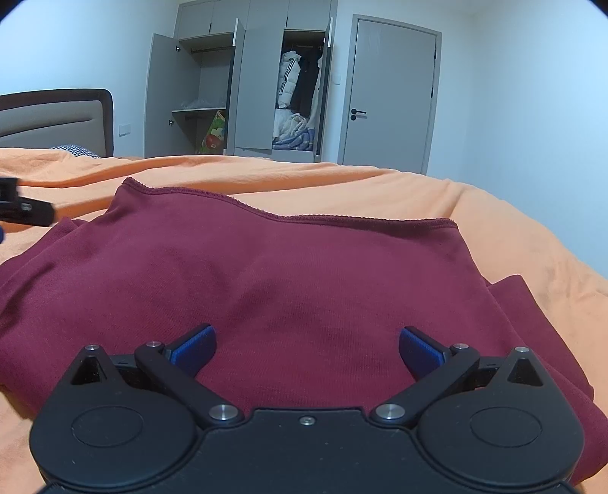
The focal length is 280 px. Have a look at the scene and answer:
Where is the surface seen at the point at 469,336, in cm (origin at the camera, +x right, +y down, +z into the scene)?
(10.6, 5.1, 16.3)

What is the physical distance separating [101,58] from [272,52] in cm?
161.1

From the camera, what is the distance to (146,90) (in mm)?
2152

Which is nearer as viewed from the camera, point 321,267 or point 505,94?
point 321,267

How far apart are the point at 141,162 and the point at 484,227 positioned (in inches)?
28.33

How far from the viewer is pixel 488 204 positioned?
542mm

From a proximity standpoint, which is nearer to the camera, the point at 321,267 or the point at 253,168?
the point at 321,267

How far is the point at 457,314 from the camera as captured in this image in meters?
0.18

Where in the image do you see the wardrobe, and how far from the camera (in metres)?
(262, 87), 2.434 metres

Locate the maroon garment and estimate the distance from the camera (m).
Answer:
[285,274], 0.193 m

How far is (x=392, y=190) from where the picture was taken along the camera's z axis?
550 mm

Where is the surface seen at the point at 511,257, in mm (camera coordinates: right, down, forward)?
(249, 0, 291)

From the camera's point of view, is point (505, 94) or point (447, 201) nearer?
point (447, 201)

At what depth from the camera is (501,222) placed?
16.51 inches

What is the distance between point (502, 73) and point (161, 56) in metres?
3.20

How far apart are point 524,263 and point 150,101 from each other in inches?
124.50

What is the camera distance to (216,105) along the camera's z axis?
9.499ft

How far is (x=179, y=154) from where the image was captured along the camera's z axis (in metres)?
3.03

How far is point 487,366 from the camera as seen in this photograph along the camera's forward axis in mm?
71
